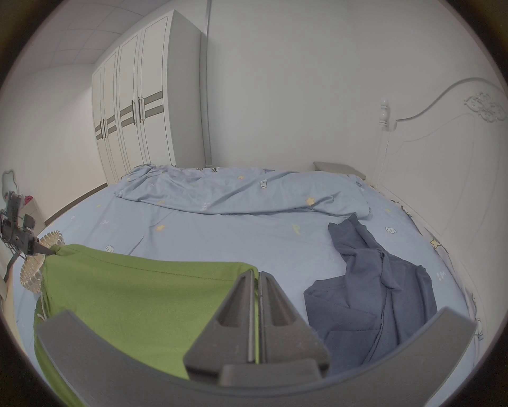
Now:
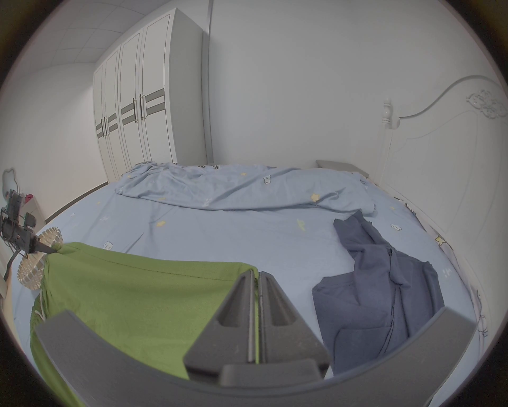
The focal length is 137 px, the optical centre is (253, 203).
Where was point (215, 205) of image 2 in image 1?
[213, 209]
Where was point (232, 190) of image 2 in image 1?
[230, 195]
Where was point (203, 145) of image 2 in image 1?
[201, 147]
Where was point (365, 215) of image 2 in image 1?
[360, 219]
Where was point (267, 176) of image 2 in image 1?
[264, 180]
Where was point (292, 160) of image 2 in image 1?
[290, 162]
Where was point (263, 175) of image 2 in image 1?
[260, 179]
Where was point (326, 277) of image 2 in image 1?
[318, 280]
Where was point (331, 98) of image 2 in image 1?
[329, 100]
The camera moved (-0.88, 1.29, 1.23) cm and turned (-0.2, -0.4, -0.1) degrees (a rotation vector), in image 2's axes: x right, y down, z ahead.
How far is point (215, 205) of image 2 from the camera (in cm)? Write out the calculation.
Match in image 1: (213, 209)
Lens distortion: small
With the camera's turn undone = (213, 209) rotated by (0.2, 0.4, 0.1) degrees = (214, 208)
Disparity in y = 208 − 205 = 3 px, too small to triangulate
Depth ≈ 45.9 cm
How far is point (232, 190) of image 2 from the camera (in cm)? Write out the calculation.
Match in image 1: (230, 195)
Lens distortion: small
With the camera's turn undone = (230, 195) rotated by (0.2, 0.4, 0.1) degrees = (231, 194)
Disparity in y = 194 − 190 = 4 px, too small to triangulate
Depth ≈ 49.3 cm
